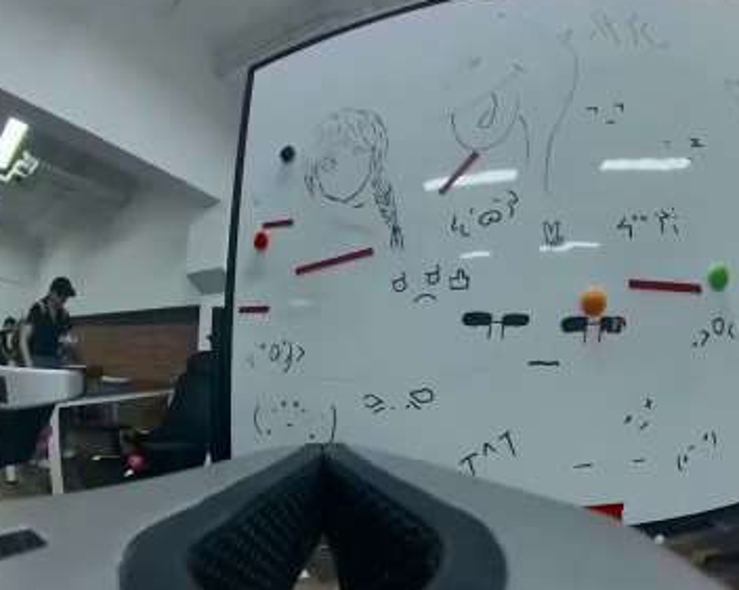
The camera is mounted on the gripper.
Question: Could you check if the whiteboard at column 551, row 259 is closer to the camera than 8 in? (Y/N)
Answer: N.

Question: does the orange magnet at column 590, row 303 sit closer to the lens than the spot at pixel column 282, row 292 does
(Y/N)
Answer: Y.

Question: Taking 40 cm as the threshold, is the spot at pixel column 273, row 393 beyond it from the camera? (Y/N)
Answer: Y.

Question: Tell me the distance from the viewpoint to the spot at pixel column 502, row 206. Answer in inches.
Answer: ~16.6 in.

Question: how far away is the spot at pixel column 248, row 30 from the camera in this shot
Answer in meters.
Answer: ~1.859 m.

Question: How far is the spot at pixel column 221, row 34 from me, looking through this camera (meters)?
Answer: ~1.856 m.

